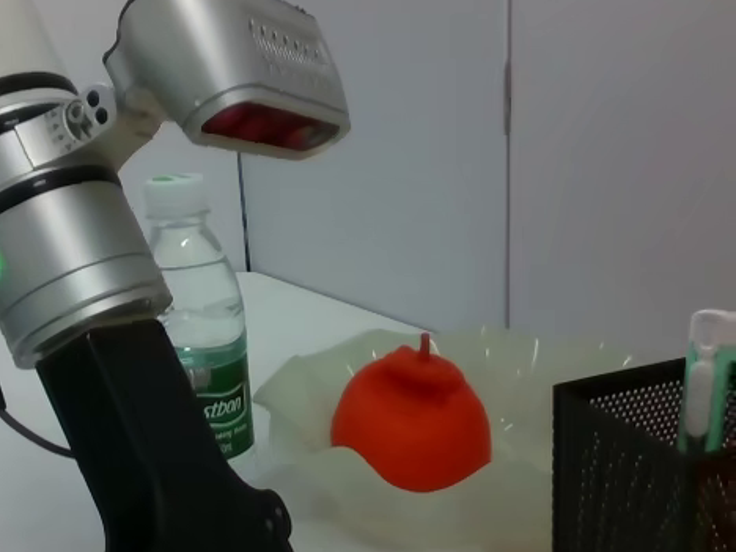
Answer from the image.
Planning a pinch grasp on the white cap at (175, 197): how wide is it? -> I'd estimate 0.021 m.
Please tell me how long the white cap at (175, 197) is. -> About 0.030 m, I think.
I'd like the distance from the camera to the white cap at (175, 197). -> 0.478 m, roughly.
